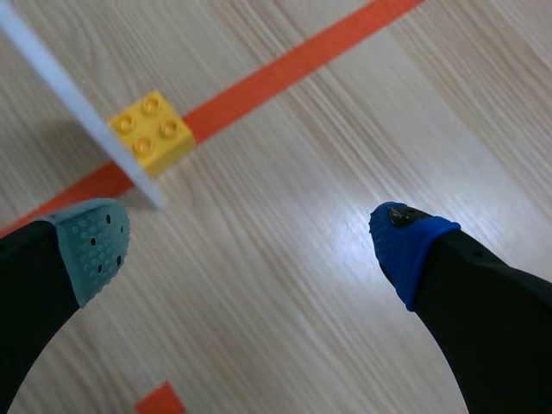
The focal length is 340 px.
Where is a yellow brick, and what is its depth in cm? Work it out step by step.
Position in the image: (151, 131)
Endpoints: (131, 105), (175, 161)
Apparent size = √((175 - 131)² + (161 - 105)²) = 71 px
Physical size ≈ 3.6 cm
Distance = focal length · physical size / apparent size = 340 · 3.6 / 71 = 17.2 cm
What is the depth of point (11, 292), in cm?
7.8
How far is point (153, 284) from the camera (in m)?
0.181
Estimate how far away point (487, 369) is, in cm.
7.2
